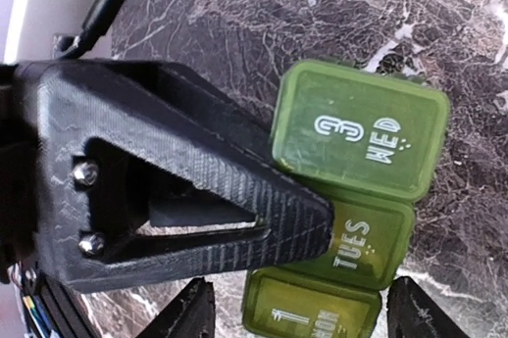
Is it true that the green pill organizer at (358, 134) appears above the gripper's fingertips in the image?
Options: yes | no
yes
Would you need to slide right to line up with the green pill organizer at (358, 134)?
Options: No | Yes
Yes
